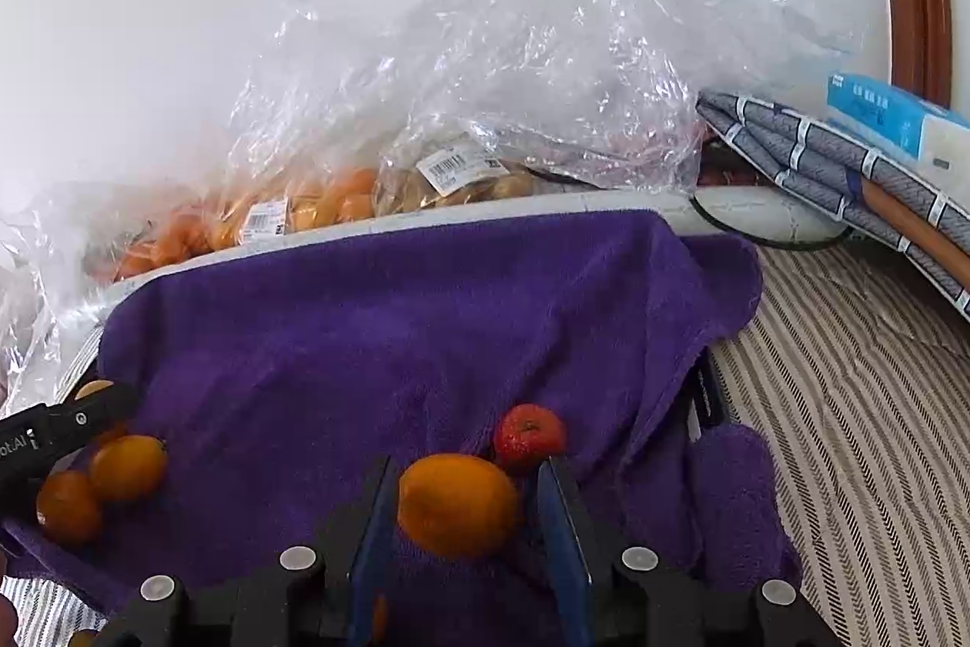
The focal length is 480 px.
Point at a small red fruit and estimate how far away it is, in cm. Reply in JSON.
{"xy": [529, 434], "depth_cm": 15.0}
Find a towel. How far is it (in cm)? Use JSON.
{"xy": [276, 370], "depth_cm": 22.8}
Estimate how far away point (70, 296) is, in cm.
29.2
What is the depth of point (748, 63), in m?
0.176
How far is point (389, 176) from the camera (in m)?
0.310
